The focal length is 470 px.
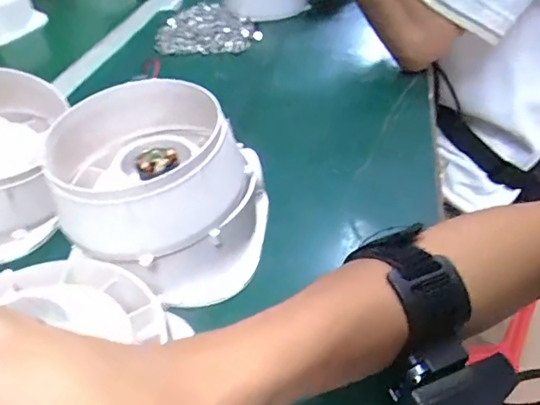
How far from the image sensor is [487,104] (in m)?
0.59

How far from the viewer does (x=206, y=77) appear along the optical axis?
1.934ft

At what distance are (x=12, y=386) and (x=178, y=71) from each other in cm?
53.0

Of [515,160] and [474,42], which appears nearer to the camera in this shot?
[474,42]

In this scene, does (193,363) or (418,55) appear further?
(418,55)

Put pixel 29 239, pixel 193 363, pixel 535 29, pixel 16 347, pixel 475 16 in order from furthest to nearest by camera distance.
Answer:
pixel 535 29 → pixel 475 16 → pixel 29 239 → pixel 193 363 → pixel 16 347

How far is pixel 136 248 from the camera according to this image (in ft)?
0.90

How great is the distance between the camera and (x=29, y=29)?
764 millimetres

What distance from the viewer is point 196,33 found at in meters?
0.62

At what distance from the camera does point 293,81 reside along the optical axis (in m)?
0.56

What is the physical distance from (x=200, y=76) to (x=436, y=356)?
18.11 inches

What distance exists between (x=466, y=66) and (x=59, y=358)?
1.728ft

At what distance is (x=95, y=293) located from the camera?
0.854 ft

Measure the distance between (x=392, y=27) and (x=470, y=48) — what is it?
0.280 feet

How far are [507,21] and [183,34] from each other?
38.7 cm

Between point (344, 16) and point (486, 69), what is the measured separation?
0.23m

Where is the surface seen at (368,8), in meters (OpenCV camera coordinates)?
(0.108, -0.213, 0.518)

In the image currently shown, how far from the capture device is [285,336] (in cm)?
18.7

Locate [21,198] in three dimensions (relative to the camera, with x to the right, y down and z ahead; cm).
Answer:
(-16.3, -0.3, 30.9)

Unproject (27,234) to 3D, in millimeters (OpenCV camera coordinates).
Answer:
(-170, 23, 332)

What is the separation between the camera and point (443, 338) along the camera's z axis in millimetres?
230

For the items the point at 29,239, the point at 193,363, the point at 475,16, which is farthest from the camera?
the point at 475,16

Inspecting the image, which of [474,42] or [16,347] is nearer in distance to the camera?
[16,347]
